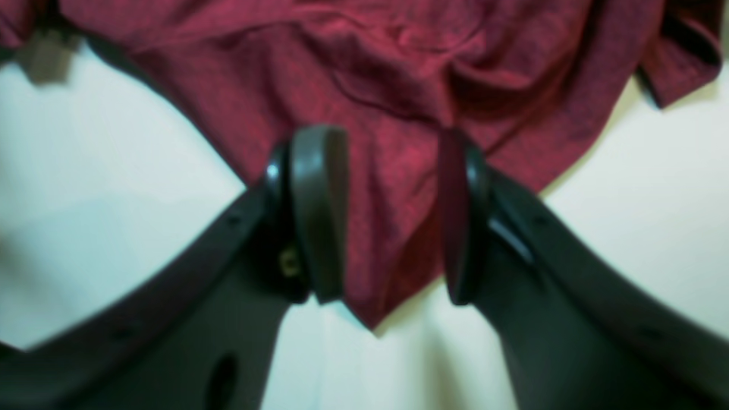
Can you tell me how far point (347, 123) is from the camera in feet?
0.515

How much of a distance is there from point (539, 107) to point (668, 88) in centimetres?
6.5

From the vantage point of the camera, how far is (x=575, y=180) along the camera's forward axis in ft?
0.578

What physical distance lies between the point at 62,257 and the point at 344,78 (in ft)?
0.412

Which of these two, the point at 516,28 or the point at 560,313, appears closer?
the point at 560,313

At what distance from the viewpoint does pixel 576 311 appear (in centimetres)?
5.9

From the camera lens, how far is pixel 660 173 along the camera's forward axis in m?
0.179

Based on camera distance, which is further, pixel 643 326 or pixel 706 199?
pixel 706 199

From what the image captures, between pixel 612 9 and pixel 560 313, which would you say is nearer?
pixel 560 313

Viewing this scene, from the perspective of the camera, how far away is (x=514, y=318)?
78 millimetres

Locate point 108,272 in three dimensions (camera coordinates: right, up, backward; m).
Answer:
(-0.097, -0.025, -0.165)

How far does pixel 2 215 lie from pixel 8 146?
0.086 ft

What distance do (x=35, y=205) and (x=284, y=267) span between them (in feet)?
0.425

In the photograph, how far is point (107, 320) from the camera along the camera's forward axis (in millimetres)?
61

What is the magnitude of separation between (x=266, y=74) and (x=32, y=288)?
0.118 m

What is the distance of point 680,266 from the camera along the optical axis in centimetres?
17.8

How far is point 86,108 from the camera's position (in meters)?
0.167

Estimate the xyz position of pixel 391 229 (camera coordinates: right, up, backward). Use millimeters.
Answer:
(10, -9, -149)

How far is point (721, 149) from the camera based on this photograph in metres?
0.181

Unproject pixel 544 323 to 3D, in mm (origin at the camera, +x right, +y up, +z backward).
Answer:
(30, -20, -68)

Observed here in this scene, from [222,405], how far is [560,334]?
0.187 ft
